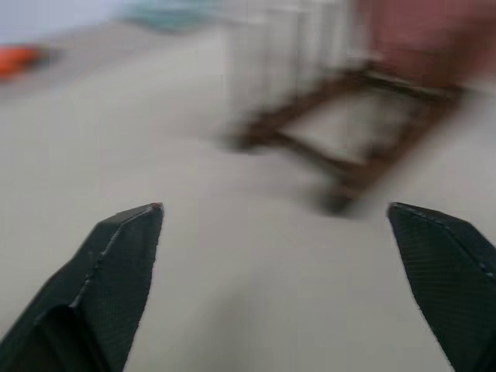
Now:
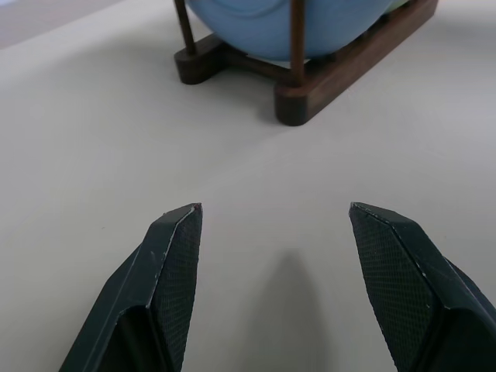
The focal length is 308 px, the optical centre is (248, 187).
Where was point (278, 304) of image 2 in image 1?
out of view
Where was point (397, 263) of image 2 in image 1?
on the gripper
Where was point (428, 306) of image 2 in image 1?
on the gripper
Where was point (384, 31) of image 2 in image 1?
[423, 127]
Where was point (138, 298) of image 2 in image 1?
on the gripper
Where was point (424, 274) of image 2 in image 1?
on the gripper
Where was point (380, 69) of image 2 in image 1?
[415, 159]
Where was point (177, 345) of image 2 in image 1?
on the gripper
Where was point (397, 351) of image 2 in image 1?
on the gripper
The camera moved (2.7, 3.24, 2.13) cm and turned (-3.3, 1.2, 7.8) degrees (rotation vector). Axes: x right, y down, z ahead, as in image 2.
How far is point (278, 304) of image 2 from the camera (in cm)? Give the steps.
Same point in image 1: out of view, so can't triangulate
Depth ≈ 10.9 cm
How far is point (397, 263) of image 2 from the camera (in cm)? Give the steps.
Same point in image 1: it moves with the camera, so can't triangulate
Depth ≈ 7.1 cm
